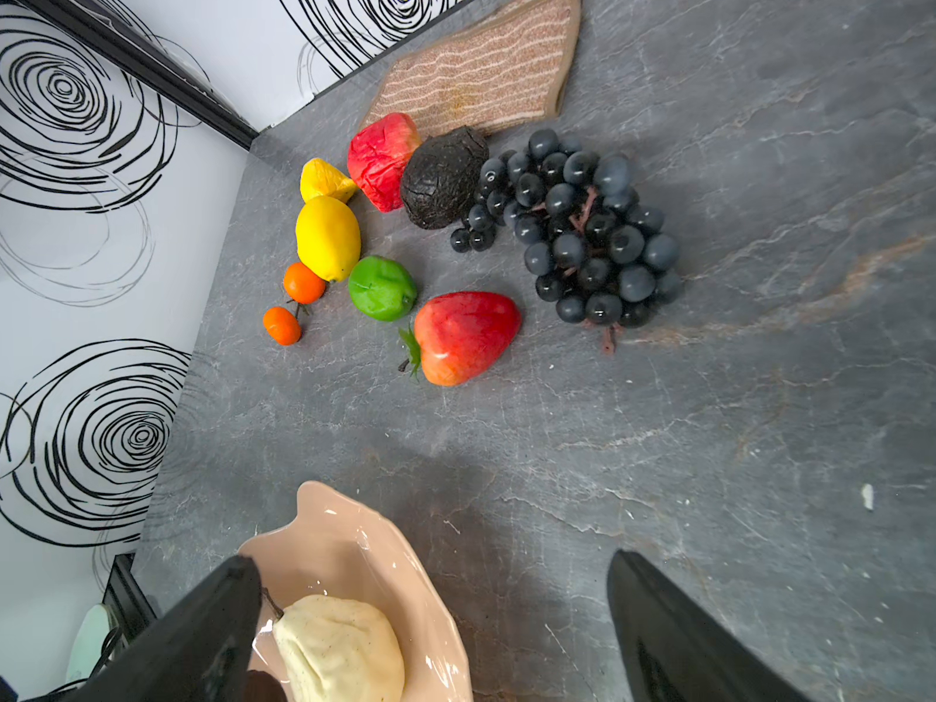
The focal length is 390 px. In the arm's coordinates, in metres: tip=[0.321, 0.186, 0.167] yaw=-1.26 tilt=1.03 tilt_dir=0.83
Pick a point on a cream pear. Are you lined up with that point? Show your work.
Cream pear: pixel (337, 650)
Going straight down, the gripper lands at: (613, 538)
Offset right in the picture ~ -0.148 m
Offset up in the picture ~ -0.059 m
Picture right, in the arm's axes = (cos(yaw), sin(yaw)) = (cos(-1.26), sin(-1.26)) = (0.306, -0.952)
Picture up, in the arm's axes = (-sin(yaw), cos(yaw)) = (0.952, 0.306)
Move = offset right * picture right + offset up * picture up = -0.148 * (0.306, -0.952) + (-0.059) * (0.952, 0.306) = (-0.101, 0.123) m
Target = tip + move = (0.321, 0.186) + (-0.101, 0.123) = (0.220, 0.309) m
Distance to move = sqrt((-0.101)**2 + 0.123**2) = 0.159 m
Lined up (within 0.02 m)? 0.159 >= 0.02, so no
